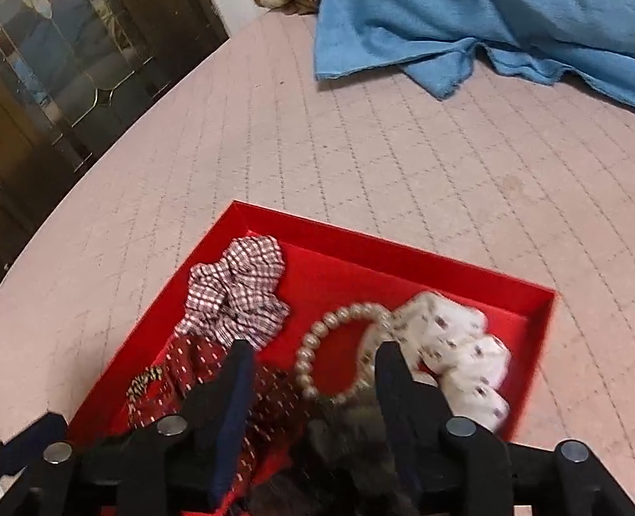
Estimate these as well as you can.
What depth does the camera see the white scrunchie near 460,351 at in millimetres? Just the number. 187
i need the depth for point 560,270
Answer in millimetres. Just the number. 224
